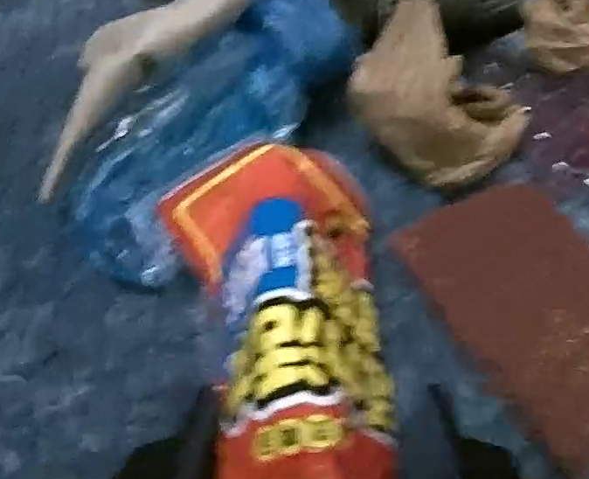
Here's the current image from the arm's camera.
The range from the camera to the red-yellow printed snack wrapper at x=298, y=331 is 9.6cm.
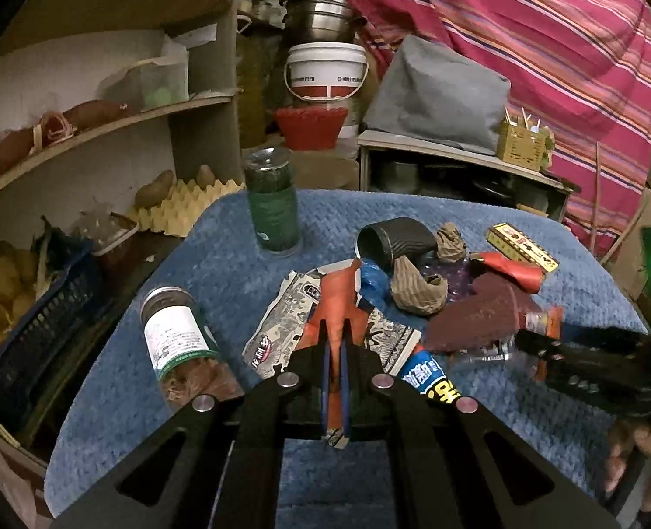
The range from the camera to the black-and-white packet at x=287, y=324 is 20.1cm.
